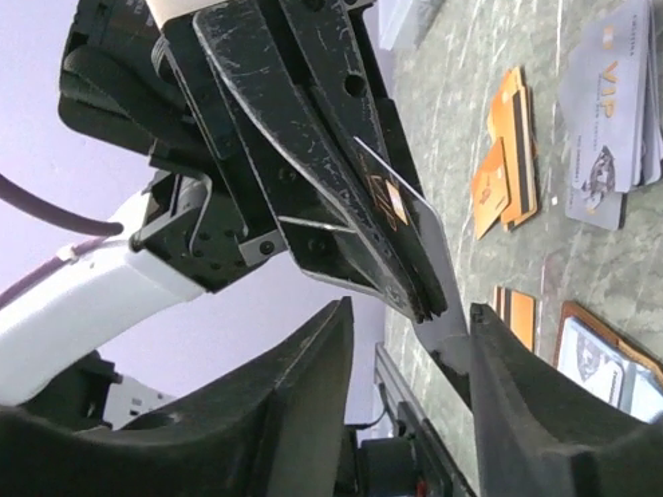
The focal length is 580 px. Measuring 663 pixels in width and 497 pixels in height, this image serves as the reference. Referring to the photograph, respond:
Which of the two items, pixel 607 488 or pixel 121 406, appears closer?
pixel 607 488

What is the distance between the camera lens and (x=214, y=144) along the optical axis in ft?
0.715

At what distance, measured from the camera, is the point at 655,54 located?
0.793 ft

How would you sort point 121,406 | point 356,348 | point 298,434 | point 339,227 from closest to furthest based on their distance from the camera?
point 298,434, point 339,227, point 121,406, point 356,348

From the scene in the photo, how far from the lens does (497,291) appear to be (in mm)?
429

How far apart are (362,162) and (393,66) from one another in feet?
2.241

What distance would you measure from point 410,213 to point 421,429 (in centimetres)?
51.8

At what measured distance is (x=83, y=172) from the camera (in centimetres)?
82.6

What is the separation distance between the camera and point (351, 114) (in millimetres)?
194

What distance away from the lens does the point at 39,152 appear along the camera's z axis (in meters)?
0.816

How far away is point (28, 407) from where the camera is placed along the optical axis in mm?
453

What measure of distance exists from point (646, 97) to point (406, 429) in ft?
1.710

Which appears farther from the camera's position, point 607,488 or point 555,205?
point 555,205

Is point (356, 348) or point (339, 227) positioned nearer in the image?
point (339, 227)

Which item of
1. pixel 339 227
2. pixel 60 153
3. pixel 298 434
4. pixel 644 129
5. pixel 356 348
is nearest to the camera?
pixel 298 434

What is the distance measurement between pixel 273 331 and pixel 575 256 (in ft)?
2.067

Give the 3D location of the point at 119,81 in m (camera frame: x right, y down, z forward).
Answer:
(-0.091, -0.074, 0.273)

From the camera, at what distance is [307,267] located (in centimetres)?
22.5

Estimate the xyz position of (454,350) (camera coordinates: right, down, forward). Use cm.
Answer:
(3.9, 3.2, 18.0)

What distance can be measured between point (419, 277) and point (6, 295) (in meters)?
0.330

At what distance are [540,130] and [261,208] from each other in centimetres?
21.0

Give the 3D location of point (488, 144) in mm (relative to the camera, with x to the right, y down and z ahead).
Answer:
(126, -84, 451)

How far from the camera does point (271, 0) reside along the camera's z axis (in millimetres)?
203
